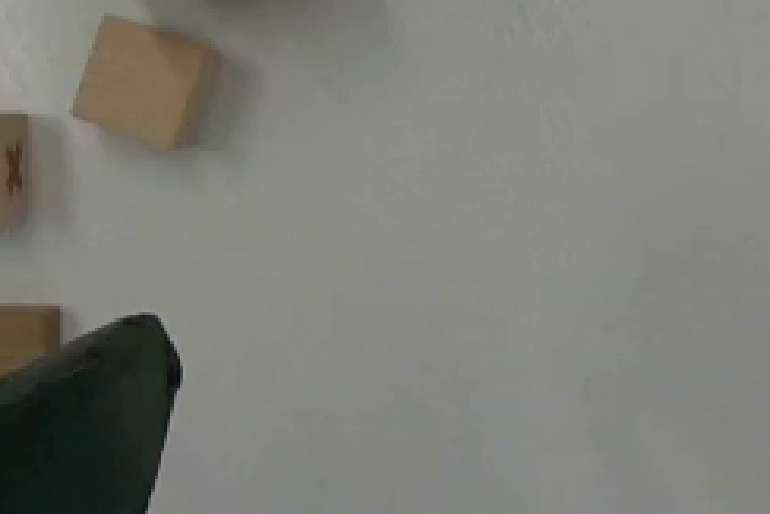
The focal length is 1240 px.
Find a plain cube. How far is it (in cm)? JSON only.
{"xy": [143, 89], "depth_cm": 34.3}
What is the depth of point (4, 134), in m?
0.347
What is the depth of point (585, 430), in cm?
39.9
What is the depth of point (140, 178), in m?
0.374
